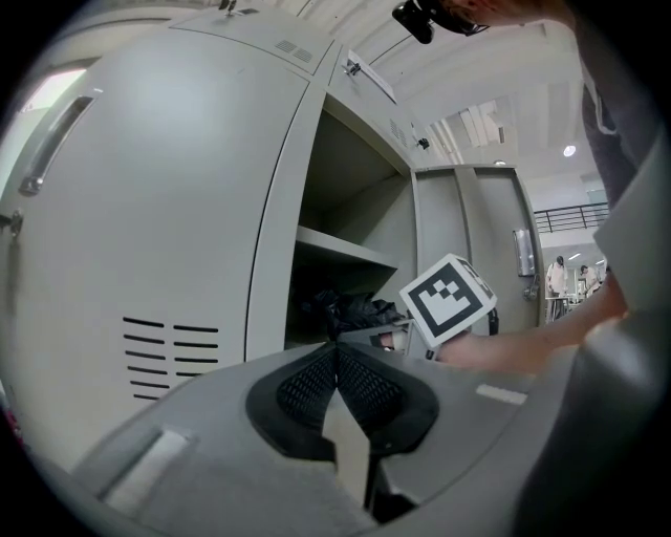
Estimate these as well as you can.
What's the z-distance of the spot at pixel (215,171) from the camera?
8.9 centimetres
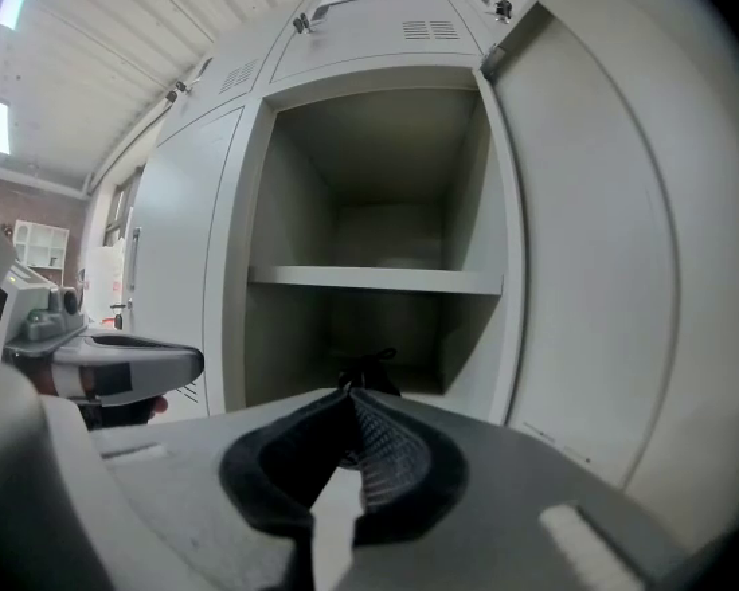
What's the z-distance of the spot at pixel (436,351) from the camera?
49.8 centimetres
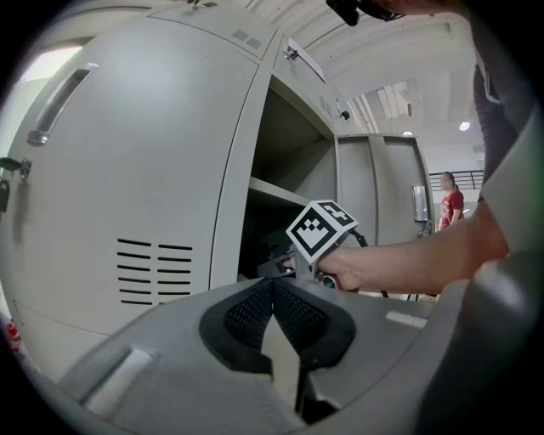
What's the z-distance of the spot at pixel (321,163) from the camera?
37.4 centimetres
